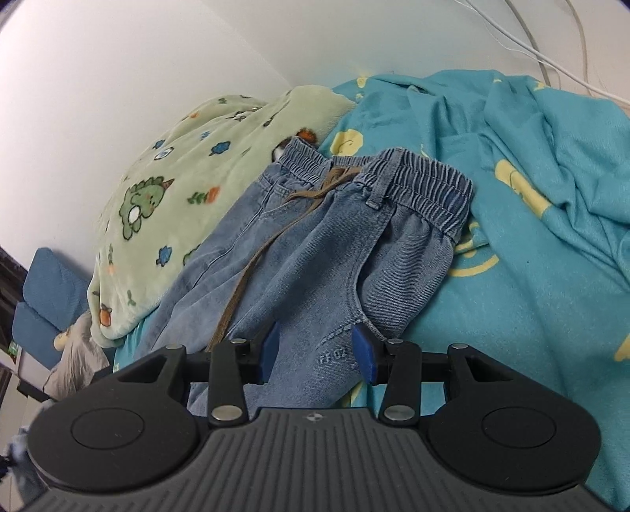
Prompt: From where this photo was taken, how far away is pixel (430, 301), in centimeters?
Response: Looks like 19 centimeters.

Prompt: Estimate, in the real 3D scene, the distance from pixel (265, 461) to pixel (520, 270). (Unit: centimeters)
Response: I get 17 centimeters.

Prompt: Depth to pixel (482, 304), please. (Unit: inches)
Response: 6 inches, roughly.

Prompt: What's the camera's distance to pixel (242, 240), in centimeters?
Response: Roughly 44 centimeters from the viewpoint.

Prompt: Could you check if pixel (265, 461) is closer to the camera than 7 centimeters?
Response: Yes.

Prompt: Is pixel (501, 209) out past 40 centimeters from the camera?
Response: No.

